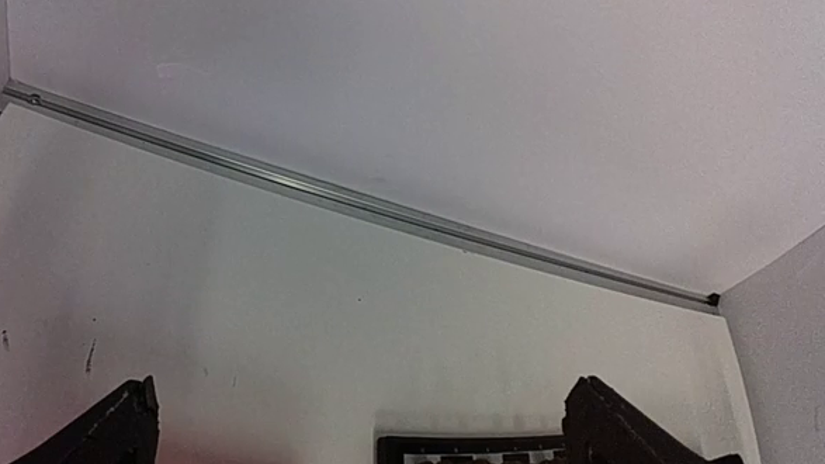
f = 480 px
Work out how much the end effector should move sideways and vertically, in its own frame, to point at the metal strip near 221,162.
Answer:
Move 5.2in left and 3.7in down.
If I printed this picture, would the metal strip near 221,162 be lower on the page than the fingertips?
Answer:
No.
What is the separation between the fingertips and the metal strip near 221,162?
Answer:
That's about 14.7in.
